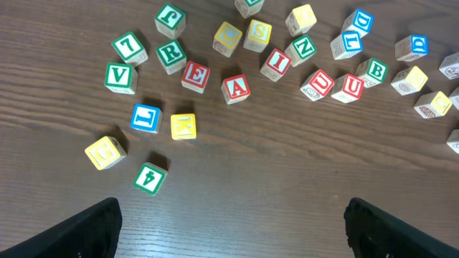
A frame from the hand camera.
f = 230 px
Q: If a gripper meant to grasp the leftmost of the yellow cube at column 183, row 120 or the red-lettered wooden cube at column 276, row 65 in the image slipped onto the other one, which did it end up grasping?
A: The red-lettered wooden cube.
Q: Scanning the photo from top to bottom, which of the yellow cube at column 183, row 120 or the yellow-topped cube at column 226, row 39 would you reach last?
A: The yellow cube.
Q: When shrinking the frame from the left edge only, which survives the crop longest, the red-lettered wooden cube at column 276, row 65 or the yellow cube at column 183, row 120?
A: The red-lettered wooden cube.
